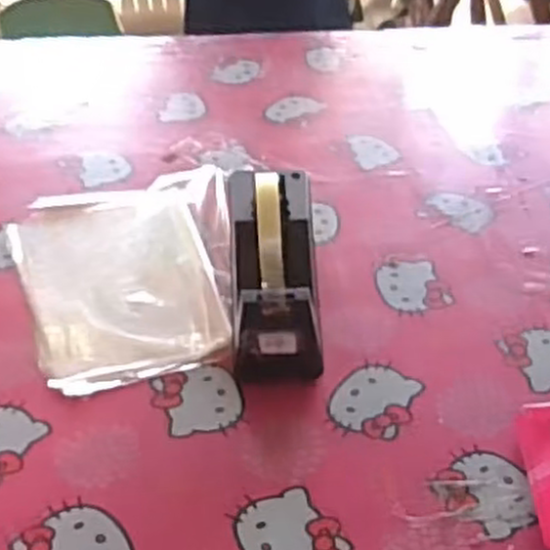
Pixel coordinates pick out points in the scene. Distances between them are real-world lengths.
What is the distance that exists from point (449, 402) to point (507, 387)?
59 mm

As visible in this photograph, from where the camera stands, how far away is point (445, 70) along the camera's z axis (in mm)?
1156

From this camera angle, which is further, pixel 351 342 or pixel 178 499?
pixel 351 342

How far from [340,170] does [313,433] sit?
0.40m

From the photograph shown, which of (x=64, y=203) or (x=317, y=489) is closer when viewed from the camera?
(x=317, y=489)

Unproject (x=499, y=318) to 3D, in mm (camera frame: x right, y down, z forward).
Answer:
(220, 43, 735)

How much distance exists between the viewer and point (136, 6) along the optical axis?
2.58 meters

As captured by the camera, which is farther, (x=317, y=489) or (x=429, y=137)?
(x=429, y=137)

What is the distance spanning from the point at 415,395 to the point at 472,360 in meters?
0.07

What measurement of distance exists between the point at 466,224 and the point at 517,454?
12.66 inches

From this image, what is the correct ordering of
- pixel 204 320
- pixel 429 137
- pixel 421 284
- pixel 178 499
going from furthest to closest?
pixel 429 137 > pixel 421 284 > pixel 204 320 > pixel 178 499

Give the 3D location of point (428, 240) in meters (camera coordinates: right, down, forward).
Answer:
(0.167, -0.035, 0.832)

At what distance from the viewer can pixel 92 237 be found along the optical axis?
83.5 cm

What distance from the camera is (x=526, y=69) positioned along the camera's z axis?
118.8cm

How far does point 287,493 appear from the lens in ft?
1.94

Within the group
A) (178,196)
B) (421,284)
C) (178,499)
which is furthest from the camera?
(178,196)

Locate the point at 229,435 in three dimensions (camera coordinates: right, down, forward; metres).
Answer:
(-0.037, 0.135, 0.638)

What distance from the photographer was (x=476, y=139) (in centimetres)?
99.7

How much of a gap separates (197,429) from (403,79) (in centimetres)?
66.8

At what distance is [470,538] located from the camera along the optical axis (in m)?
0.55

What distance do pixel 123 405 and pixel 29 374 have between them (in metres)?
0.09

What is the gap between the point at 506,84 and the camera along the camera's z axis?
43.97 inches

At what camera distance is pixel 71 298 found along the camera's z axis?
2.504 feet
